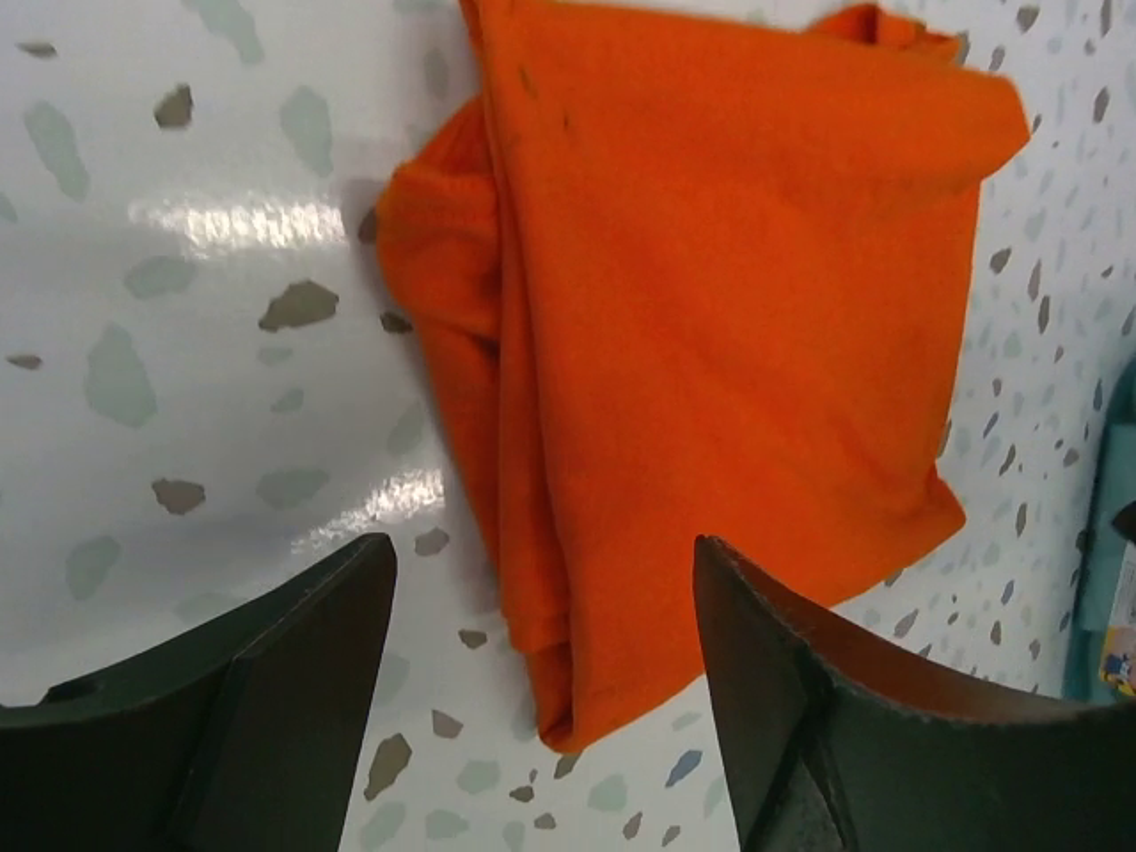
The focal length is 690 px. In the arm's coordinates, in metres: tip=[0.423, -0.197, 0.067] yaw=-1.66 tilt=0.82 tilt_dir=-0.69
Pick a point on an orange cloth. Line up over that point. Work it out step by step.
Orange cloth: at (677, 256)
Where the gripper would land: (442, 483)
Gap right in the image ≈ 0.063 m
Gap up in the image ≈ 0.063 m
Image right, in the arm's axes = (cos(yaw), sin(yaw)) = (cos(-1.66), sin(-1.66)) = (-0.089, -0.996)
Image up, in the arm's axes = (-sin(yaw), cos(yaw)) = (0.996, -0.089)
Move = gap right × image right + gap up × image up = 0.063 × (-0.089, -0.996) + 0.063 × (0.996, -0.089) = (0.057, -0.068) m
Target = tip + move = (0.423, -0.197) + (0.057, -0.068) = (0.480, -0.265) m
Distance to move = √(0.057² + (-0.068)²) = 0.089 m
Lined up to begin with (within 0.02 m)? 0.089 ≥ 0.02, so no
